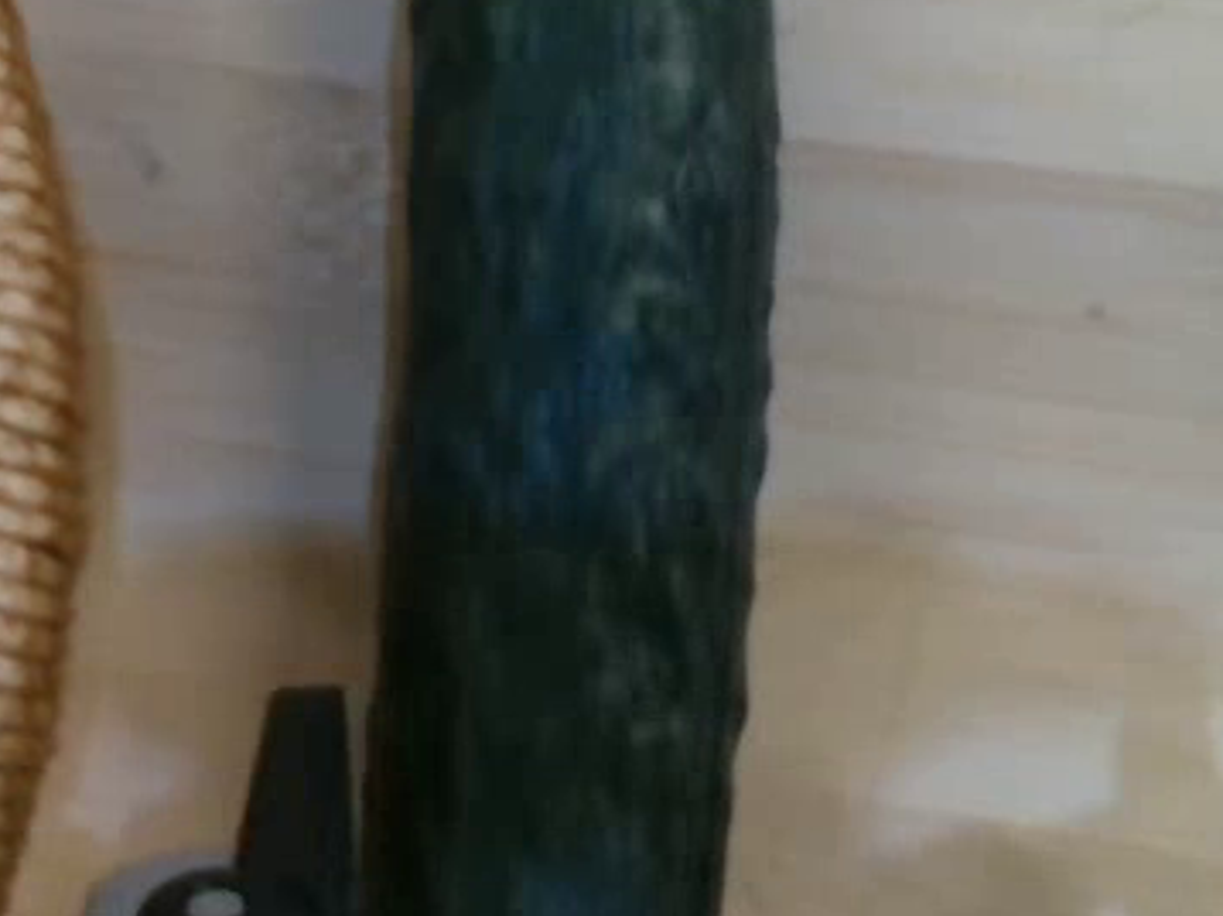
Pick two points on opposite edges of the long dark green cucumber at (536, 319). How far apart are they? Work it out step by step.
Physical size ≈ 3.5 cm
Opposite edges: (405, 312), (770, 332)
Size in pixels = √((770 − 405)² + (332 − 312)²) = 366 px
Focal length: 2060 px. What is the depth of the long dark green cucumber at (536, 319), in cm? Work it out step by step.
Depth = focal length × physical size ÷ size in pixels = 2060 × 3.5 ÷ 366 = 19.7 cm
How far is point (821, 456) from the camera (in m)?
0.233
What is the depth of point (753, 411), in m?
0.195
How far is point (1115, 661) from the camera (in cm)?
22.5
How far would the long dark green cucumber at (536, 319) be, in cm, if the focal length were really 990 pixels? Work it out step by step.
Depth = focal length × physical size ÷ size in pixels = 990 × 3.5 ÷ 366 = 9.5 cm
